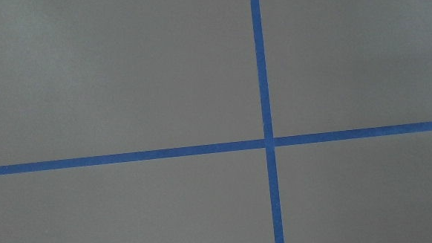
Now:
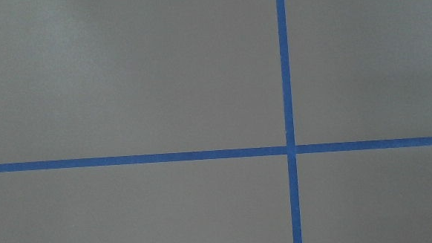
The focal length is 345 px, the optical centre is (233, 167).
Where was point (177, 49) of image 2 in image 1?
[147, 41]
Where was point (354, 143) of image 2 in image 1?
[335, 133]
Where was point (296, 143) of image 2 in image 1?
[274, 136]
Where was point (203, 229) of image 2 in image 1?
[181, 229]
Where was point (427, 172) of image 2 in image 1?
[412, 161]
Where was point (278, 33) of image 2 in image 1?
[252, 20]
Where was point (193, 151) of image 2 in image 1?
[167, 148]
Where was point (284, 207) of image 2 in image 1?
[264, 203]
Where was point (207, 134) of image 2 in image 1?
[181, 130]
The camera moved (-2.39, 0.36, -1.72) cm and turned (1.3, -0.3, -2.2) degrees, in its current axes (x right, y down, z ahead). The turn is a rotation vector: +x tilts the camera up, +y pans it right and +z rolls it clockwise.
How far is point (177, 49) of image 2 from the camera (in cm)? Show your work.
Same point in image 1: (147, 41)
Lens distortion: small
With the camera's turn undone = (147, 41) rotated by (-1.3, 0.3, 2.2) degrees = (154, 47)
Parallax in x = 154 - 177 = -23 px
Pixels from centre = 154 - 233 = -79 px
Depth = (focal length · move right - pixels from centre · move ahead) / parallax = (345 · (-2.39) - (-79) · (-1.72)) / (-23) = (-824.55 - 135.88) / (-23) = -960.43 / (-23) = 41.8 cm
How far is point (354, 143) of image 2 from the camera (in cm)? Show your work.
Same point in image 1: (335, 133)
Lens distortion: small
With the camera's turn undone = (335, 133) rotated by (-1.3, 0.3, 2.2) degrees = (338, 145)
Parallax in x = 338 - 354 = -16 px
Pixels from centre = 338 - 233 = 105 px
Depth = (focal length · move right - pixels from centre · move ahead) / parallax = (345 · (-2.39) - 105 · (-1.72)) / (-16) = (-824.55 - (-180.6)) / (-16) = -643.95 / (-16) = 40.2 cm
